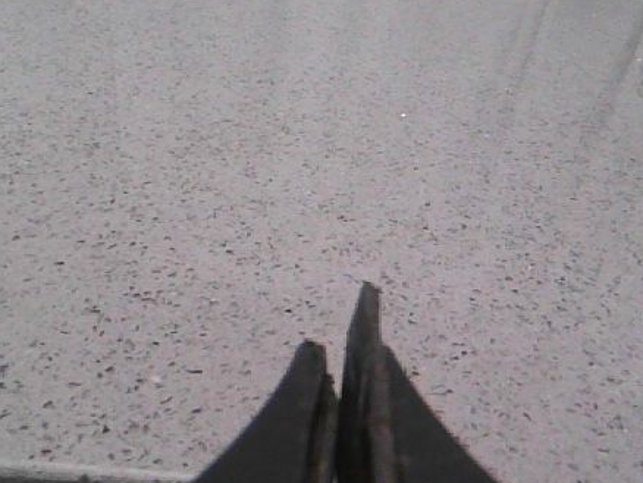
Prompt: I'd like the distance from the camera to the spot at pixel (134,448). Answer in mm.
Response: 176 millimeters

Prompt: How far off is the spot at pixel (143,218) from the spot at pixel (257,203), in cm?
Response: 4.4 centimeters

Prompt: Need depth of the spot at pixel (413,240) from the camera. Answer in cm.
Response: 27.1 centimeters

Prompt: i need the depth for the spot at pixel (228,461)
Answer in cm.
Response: 8.0 centimeters

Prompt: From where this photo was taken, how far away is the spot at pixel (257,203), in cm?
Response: 28.3 centimeters

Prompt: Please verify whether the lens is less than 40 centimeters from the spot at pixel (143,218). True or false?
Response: True

